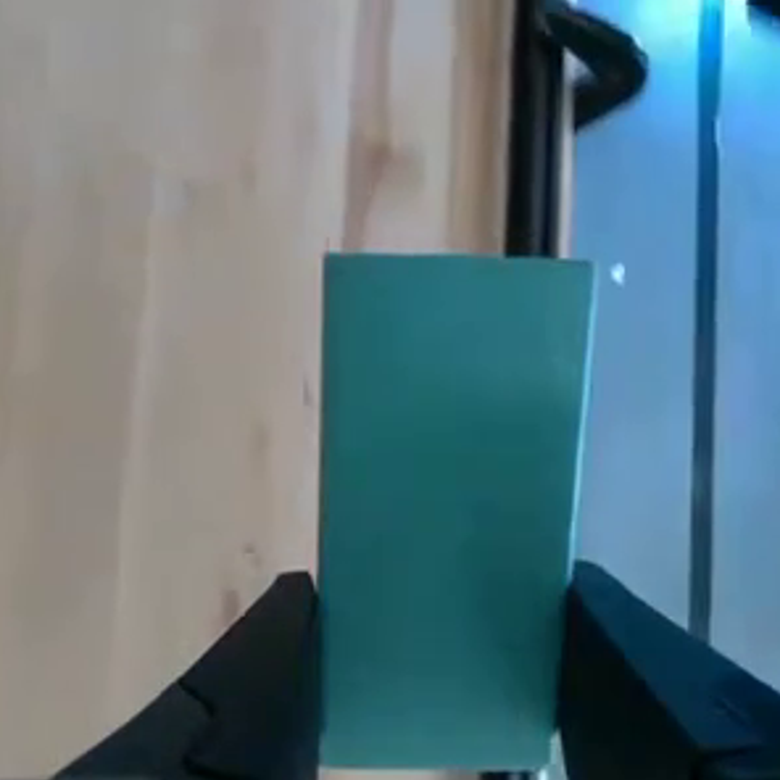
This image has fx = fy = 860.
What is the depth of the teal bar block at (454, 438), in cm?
9.8
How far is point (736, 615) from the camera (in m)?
1.919
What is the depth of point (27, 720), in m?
0.308
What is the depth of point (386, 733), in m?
0.099
